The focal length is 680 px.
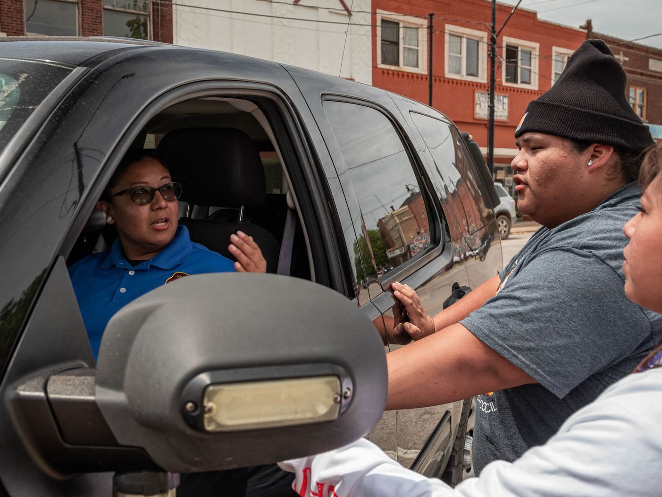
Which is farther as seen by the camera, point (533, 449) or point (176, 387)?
point (533, 449)

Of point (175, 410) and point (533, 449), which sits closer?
point (175, 410)

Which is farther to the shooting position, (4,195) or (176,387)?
(4,195)

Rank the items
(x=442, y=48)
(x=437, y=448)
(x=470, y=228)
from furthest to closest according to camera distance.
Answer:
(x=442, y=48) > (x=470, y=228) > (x=437, y=448)

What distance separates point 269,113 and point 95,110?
0.86 metres

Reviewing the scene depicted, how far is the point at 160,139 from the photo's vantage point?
115 inches

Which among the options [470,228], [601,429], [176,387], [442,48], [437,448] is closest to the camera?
[176,387]

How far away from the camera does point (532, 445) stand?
1790 millimetres

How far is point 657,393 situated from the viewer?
0.93 metres

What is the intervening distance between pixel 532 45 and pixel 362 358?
95.0 feet

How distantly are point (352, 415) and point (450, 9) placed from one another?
82.8ft

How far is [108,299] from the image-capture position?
2.11m

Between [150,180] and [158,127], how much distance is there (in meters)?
0.65

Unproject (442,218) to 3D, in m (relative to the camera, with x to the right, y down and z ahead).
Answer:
(0.48, -0.13, 2.98)

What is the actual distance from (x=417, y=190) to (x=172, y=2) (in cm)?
1556

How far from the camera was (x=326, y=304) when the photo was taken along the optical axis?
872 millimetres

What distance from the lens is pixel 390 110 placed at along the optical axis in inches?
109

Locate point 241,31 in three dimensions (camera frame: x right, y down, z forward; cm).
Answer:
(-237, -575, 1805)

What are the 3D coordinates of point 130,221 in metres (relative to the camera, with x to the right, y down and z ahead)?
(-0.72, -0.10, 2.42)

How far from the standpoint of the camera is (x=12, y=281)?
977 mm

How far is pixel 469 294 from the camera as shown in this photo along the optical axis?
2.60m

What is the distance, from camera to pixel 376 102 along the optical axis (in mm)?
2645

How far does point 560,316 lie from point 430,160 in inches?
61.0
